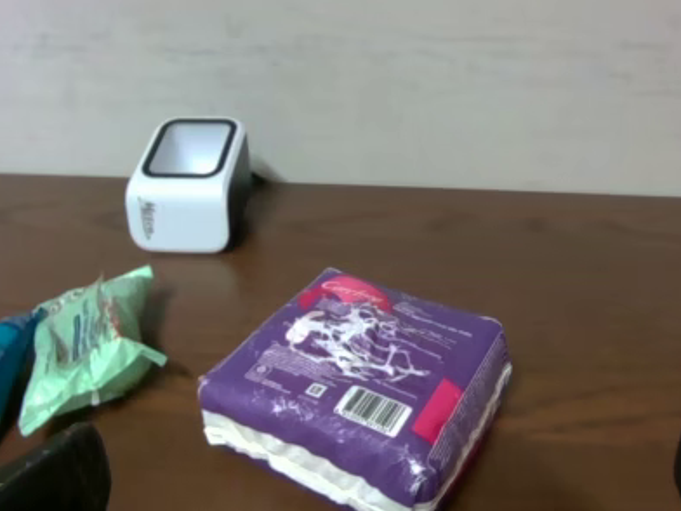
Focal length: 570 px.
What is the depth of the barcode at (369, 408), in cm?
26.3
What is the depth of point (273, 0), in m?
0.530
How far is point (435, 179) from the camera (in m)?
0.606
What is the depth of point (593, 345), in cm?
38.5
